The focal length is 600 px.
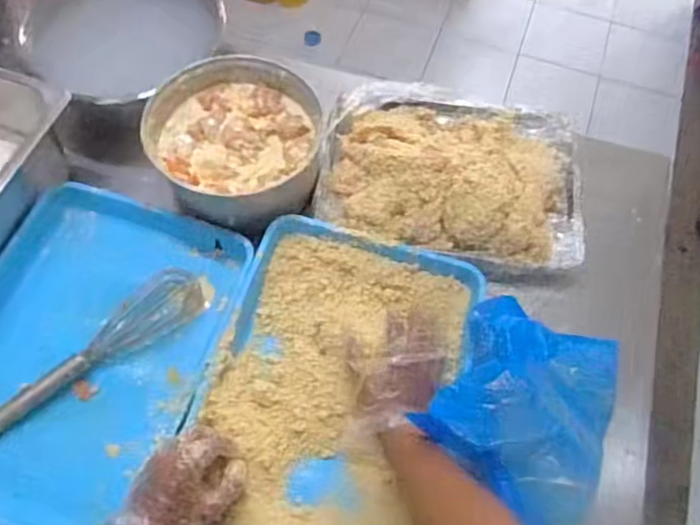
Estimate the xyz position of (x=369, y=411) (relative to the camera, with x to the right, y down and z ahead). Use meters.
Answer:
(0.022, 0.171, 0.689)

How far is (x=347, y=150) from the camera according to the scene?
869mm

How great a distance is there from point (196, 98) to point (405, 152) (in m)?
0.302

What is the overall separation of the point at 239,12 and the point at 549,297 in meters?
1.720

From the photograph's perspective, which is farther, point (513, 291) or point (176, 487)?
point (513, 291)

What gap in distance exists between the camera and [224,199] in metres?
0.835

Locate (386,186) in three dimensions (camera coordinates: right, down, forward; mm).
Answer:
(50, -103, 812)

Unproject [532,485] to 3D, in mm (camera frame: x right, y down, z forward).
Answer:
(202, 246, 659)

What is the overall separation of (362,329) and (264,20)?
170.7 cm

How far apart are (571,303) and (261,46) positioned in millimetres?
1667

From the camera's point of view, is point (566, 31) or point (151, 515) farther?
point (566, 31)

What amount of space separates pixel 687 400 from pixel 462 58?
4.281ft

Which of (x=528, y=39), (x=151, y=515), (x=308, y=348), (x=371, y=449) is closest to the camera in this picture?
(x=151, y=515)

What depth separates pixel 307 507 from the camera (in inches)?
27.16

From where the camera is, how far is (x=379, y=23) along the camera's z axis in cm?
214.1

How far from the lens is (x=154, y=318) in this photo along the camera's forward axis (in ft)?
2.560

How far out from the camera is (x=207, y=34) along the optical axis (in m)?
0.989

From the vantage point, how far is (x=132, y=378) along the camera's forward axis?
2.490 ft

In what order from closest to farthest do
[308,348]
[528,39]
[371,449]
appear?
1. [371,449]
2. [308,348]
3. [528,39]

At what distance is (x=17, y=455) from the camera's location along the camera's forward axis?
706mm

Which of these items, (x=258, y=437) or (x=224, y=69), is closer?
(x=258, y=437)

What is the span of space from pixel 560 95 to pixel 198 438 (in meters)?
1.759

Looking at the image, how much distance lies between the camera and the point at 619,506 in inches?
28.47
